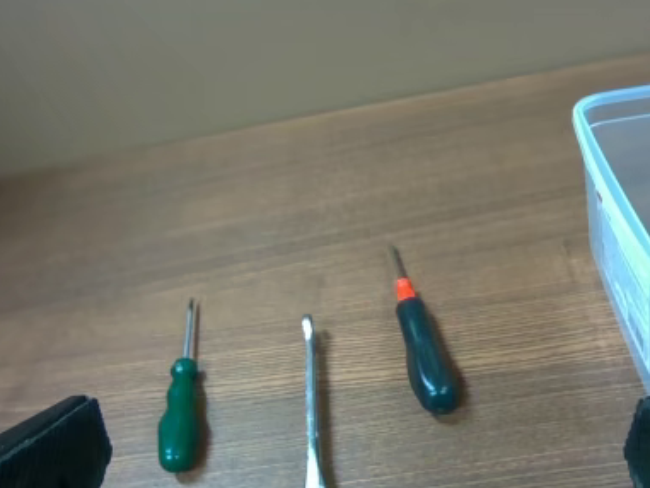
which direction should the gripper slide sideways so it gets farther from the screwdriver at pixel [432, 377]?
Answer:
left
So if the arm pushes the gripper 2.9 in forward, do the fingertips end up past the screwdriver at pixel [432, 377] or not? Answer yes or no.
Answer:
no
